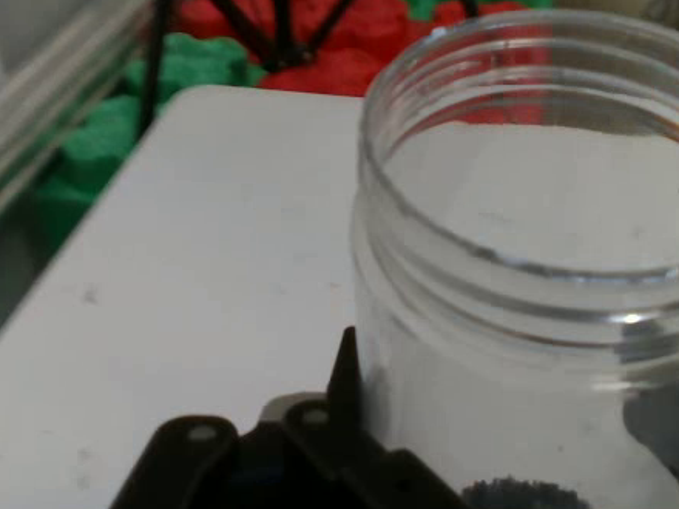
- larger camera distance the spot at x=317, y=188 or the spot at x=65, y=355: The spot at x=317, y=188
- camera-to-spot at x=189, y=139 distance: 30.0 inches
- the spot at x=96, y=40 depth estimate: 37.5 inches
